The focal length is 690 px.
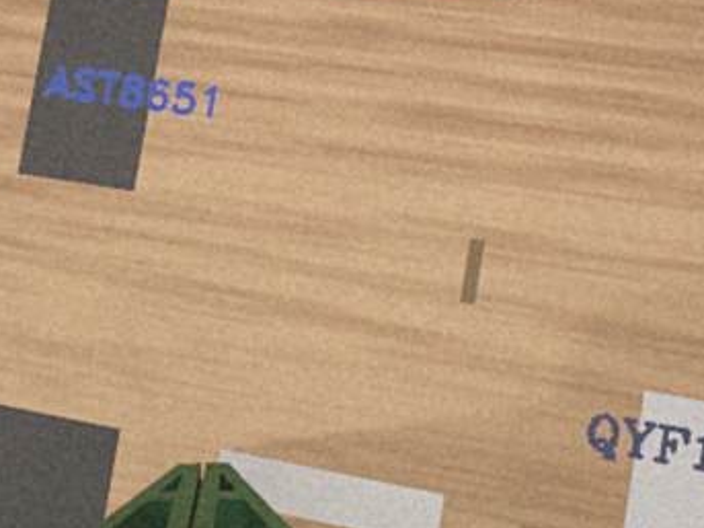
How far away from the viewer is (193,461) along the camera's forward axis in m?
0.14

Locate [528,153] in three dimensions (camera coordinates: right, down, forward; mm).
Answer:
(35, -23, 146)

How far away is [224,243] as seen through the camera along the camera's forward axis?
0.14m

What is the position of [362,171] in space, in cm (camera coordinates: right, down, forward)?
(0.2, -1.9, 14.6)

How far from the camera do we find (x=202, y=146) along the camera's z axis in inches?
5.76

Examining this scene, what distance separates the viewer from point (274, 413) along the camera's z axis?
5.59 inches

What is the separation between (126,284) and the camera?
0.472 ft

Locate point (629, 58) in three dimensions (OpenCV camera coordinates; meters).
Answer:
(0.055, -0.041, 0.148)

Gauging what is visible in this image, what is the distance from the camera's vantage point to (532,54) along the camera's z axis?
0.15 metres

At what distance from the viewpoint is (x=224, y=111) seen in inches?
5.78

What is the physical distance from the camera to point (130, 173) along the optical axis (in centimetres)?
14.6

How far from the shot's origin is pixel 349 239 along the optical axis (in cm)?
14.5
